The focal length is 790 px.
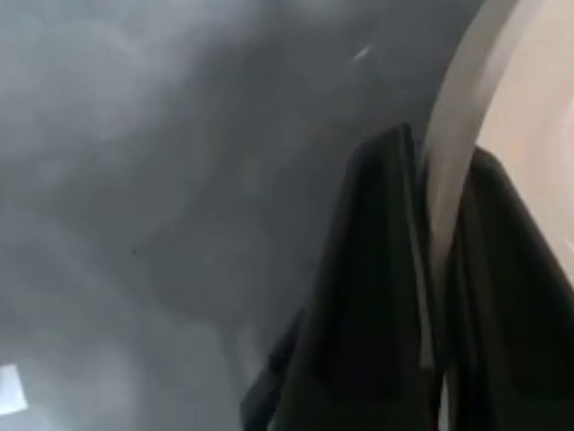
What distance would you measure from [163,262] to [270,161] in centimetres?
12.1

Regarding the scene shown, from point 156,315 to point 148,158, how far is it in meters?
0.135

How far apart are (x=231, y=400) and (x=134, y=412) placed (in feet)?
0.273

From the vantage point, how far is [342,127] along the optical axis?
24.51 inches

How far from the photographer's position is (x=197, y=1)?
58.7cm

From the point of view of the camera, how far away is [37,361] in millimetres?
676

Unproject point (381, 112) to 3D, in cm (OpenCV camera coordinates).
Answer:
(7.7, -8.2, 62.2)

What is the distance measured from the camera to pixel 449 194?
0.105 m

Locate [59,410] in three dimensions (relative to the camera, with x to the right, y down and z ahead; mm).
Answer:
(-190, 165, 693)

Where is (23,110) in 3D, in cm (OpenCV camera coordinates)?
(-19.4, -7.9, 60.6)

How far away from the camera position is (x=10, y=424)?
2.270ft

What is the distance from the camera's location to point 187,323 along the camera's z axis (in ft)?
2.205

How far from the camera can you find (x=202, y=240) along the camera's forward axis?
25.52 inches

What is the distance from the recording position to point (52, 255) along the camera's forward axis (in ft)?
2.117

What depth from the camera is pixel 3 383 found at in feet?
2.211
